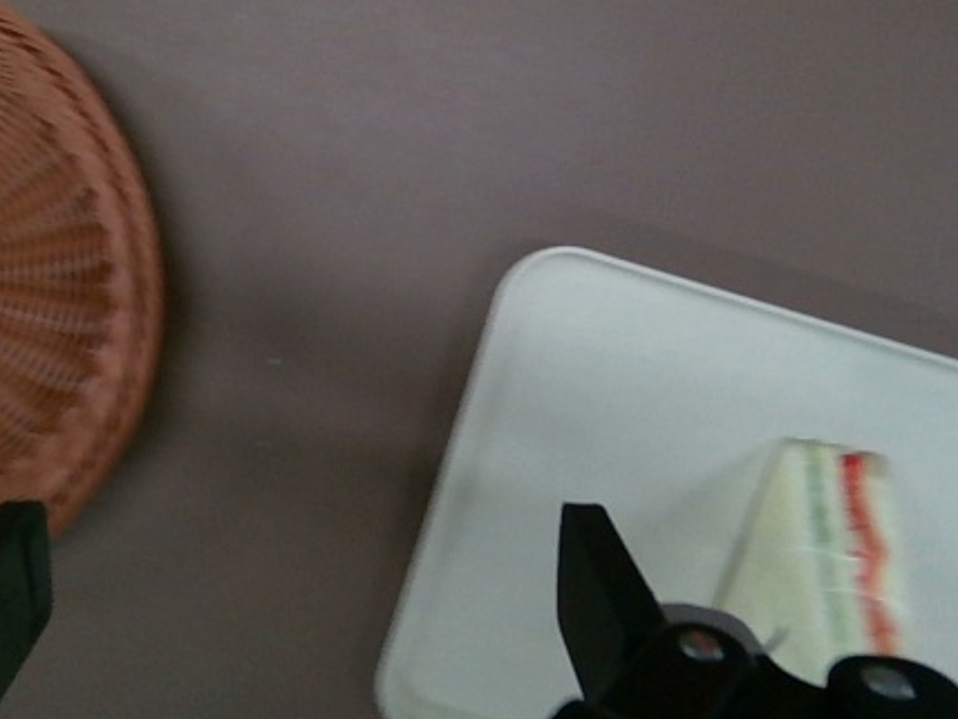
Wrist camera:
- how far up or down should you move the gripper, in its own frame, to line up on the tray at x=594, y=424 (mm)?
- down 85 mm
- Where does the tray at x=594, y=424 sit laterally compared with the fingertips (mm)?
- right 122 mm
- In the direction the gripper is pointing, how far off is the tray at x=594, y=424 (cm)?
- 25.5 cm
